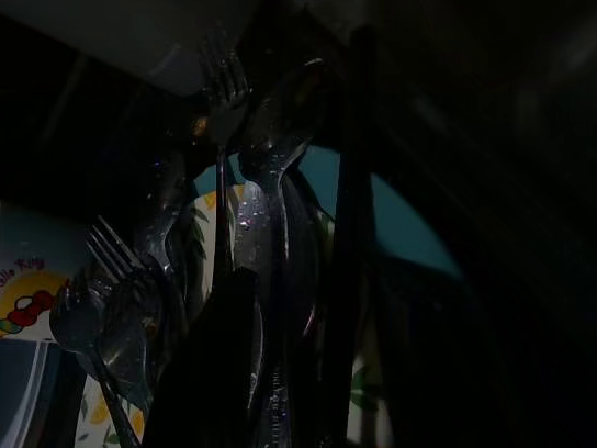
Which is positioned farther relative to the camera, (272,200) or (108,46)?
(108,46)

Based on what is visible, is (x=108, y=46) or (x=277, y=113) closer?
(x=277, y=113)

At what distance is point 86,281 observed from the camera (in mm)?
213

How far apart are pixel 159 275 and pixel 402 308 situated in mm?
130

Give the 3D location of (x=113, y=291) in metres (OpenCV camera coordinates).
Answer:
(-0.079, 0.029, 0.189)

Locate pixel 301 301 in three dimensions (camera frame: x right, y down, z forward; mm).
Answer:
(1, 21, 123)

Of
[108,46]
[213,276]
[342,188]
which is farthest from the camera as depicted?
[108,46]

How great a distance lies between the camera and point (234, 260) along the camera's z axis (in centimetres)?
14.8

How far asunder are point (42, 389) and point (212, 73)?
26.9 cm

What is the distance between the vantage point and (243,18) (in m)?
0.254

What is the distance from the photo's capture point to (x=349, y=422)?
10.7 centimetres

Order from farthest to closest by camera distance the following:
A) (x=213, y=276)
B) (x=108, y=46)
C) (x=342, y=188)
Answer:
1. (x=108, y=46)
2. (x=213, y=276)
3. (x=342, y=188)

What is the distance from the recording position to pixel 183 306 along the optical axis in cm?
17.4

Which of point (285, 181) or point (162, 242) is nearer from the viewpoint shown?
point (285, 181)

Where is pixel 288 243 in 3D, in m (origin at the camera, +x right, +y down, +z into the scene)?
(-0.003, 0.005, 0.133)

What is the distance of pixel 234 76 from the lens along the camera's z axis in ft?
0.648

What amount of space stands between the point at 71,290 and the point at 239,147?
0.118 metres

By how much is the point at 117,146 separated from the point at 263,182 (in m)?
0.261

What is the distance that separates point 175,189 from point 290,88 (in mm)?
69

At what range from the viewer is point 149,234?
0.196 meters

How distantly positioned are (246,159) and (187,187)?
0.148 ft

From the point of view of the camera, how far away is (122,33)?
9.40 inches

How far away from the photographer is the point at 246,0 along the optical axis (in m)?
0.253
